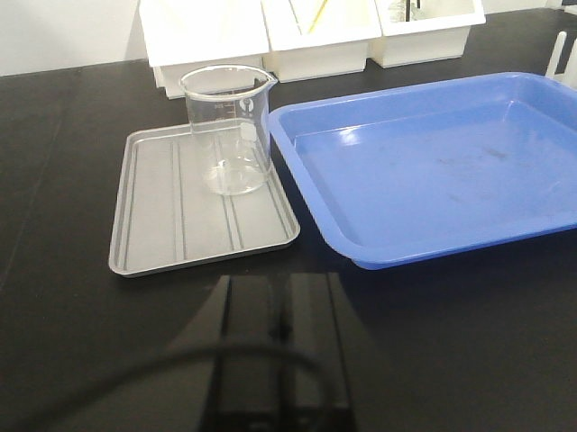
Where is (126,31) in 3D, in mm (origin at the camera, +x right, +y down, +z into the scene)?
(-249, -270, 740)

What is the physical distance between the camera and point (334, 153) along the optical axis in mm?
464

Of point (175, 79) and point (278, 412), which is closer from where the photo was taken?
point (278, 412)

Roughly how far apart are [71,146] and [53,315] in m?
0.266

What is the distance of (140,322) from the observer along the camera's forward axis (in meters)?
0.295

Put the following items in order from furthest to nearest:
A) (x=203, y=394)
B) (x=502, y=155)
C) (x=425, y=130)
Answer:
(x=425, y=130), (x=502, y=155), (x=203, y=394)

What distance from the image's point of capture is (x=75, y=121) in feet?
1.865

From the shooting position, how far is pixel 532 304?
0.951 ft

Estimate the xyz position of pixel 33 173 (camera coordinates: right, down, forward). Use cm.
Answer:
(-25.4, -2.3, 46.8)

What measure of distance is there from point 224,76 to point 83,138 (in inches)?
9.11

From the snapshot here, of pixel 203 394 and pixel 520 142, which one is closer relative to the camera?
pixel 203 394

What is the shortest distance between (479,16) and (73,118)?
0.573 meters

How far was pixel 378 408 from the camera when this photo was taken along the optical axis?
67mm

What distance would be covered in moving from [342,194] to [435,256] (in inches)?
4.50

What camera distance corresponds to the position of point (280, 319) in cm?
9.4

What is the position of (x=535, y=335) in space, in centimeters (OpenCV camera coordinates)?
(15.6, 8.5, 27.1)

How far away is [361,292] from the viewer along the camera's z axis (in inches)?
12.09

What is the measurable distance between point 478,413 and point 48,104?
619mm

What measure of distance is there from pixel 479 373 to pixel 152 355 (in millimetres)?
192

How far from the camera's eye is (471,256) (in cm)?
33.1

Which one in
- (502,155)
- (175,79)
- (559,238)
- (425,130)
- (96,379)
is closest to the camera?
(96,379)

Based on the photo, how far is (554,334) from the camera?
27.0 cm

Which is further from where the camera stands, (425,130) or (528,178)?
(425,130)
